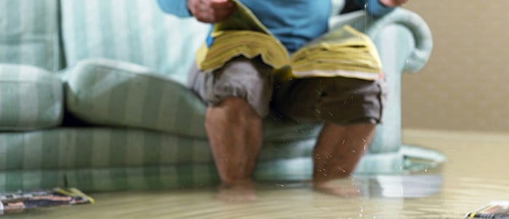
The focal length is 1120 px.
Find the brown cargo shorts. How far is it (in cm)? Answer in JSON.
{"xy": [291, 94], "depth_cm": 247.9}
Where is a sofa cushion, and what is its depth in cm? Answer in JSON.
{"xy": [148, 102], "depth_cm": 269.2}
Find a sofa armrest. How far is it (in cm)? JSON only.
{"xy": [391, 20], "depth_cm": 270.2}
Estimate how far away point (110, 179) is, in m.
2.646
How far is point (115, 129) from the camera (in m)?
2.676
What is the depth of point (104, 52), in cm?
307.5
